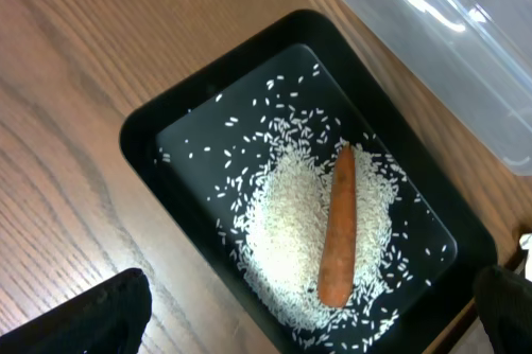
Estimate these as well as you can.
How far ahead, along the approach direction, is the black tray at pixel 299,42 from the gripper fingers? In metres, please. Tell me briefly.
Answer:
0.250 m or so.
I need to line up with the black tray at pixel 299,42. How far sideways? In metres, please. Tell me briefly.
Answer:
0.009 m to the left, approximately.
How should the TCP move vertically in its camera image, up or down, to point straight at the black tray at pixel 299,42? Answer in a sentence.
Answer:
Go up.
